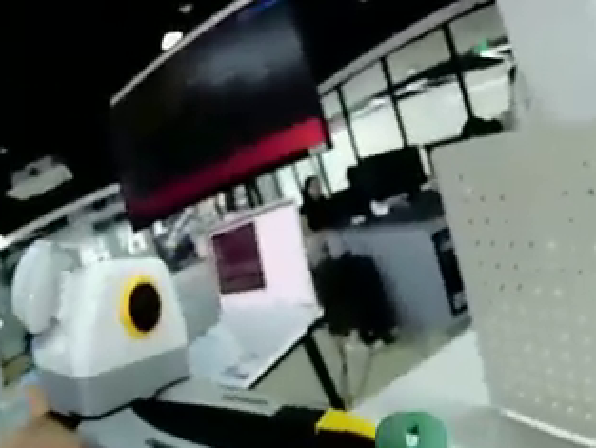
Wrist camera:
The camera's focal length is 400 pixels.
The dark screen located at (216, 101) is at a depth of 75cm.
In this image, the depth of pixel (172, 304) is roughly 19cm.
Comparing how far pixel (299, 88) and the hook assembly located at (408, 443) are from the camera, the nearer is the hook assembly located at (408, 443).
The range from the camera to pixel (547, 113) is 231cm.
The picture puts pixel (376, 254) at a depth of 270cm.
The estimated distance from the dark screen located at (216, 101) to the hook assembly located at (408, 443) is 74cm.
